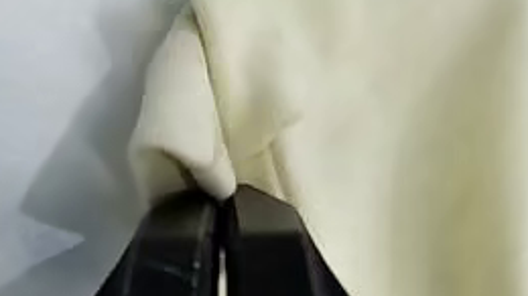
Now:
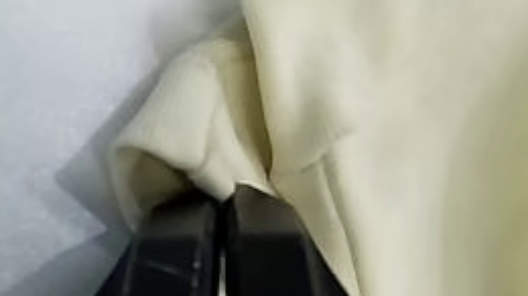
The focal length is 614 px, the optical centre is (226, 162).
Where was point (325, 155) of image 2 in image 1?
[272, 143]
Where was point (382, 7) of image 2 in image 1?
out of view
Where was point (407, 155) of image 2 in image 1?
[359, 138]
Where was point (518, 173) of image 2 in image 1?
[466, 157]
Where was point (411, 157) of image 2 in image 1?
[363, 140]
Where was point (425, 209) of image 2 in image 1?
[376, 191]
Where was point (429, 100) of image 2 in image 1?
[381, 86]
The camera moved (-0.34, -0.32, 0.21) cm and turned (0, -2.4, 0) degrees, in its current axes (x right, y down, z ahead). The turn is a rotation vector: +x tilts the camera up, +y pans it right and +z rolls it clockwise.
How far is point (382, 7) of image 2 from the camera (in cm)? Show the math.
In image 1: out of view, so can't triangulate
Depth ≈ 11.8 cm
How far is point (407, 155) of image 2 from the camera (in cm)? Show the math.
In image 1: (359, 138)
Lens distortion: small
Without the rotation = (359, 138) rotated by (0, 2.4, 0) degrees = (386, 138)
Parallax in x = 386 − 407 = -21 px
Pixels from centre = 386 − 226 = 160 px
Depth = (focal length × move right − pixels from centre × move ahead) / parallax = (614 × (-0.34) − 160 × 0.21) / (-21) = (-208.76 − 33.6) / (-21) = -242.36 / (-21) = 11.5 cm
